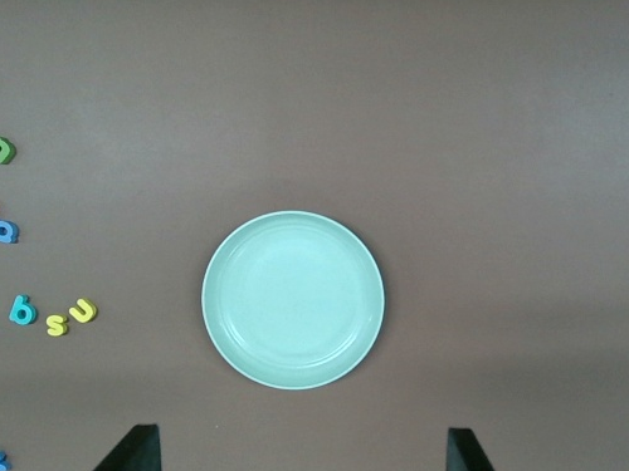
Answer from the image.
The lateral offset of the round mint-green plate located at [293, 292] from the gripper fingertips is 1.5 inches to the left.
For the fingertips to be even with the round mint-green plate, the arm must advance 15.3 inches.
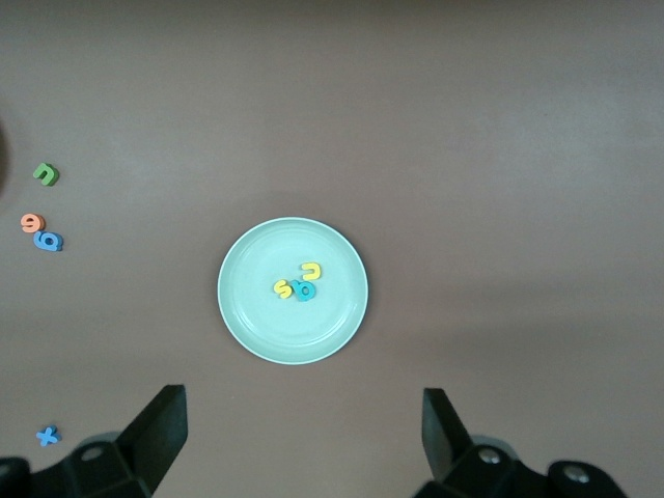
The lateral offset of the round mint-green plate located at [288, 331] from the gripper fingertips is 1.9 inches to the left.
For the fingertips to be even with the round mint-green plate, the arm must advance 15.2 inches.
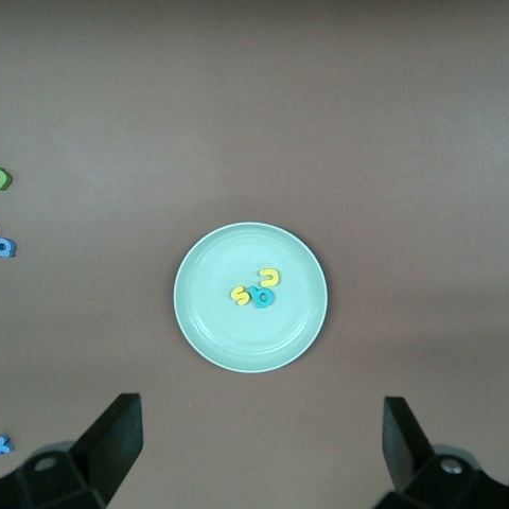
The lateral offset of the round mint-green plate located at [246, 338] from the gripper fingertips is 1.9 inches to the left.
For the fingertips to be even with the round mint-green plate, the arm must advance 15.2 inches.
